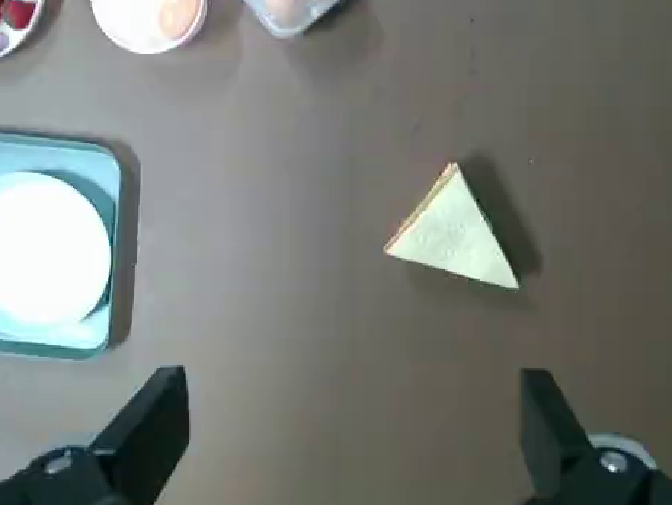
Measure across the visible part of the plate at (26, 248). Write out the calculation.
Real span ≈ 17.5 cm
Opposite edges: (6, 174), (47, 328)
Span in pixels = √((47 - 6)² + (328 - 174)²) = 159 px
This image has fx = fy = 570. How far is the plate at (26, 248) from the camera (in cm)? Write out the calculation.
Depth = focal length · real span / span in pixels = 570 · 17.5 / 159 = 62.7 cm
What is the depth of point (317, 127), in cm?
62.5
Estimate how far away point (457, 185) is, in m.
0.579
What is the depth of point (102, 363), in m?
0.650
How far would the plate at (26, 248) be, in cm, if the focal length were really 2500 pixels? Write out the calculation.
Depth = focal length · real span / span in pixels = 2500 · 17.5 / 159 = 275.2 cm
